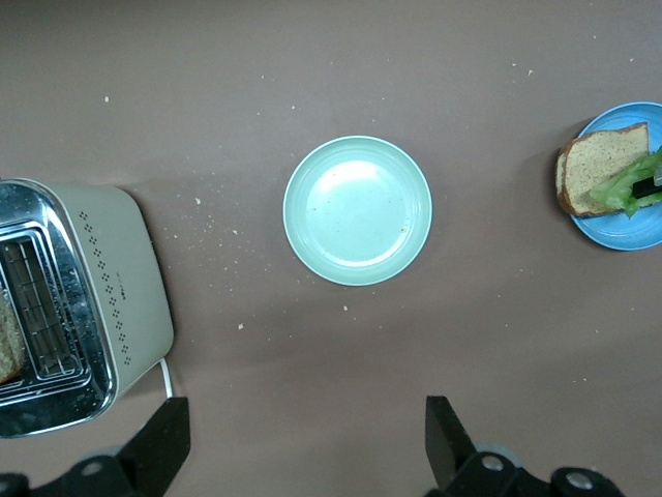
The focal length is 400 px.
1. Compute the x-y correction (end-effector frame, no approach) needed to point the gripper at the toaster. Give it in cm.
23.3 centimeters left and 1.5 centimeters up
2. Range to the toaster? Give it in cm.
38.1 centimeters
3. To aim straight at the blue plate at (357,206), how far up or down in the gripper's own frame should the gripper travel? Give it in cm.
9.1 centimeters up
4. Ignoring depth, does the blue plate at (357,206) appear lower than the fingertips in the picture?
no
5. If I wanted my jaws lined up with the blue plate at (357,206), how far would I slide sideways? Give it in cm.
4.1 centimeters right
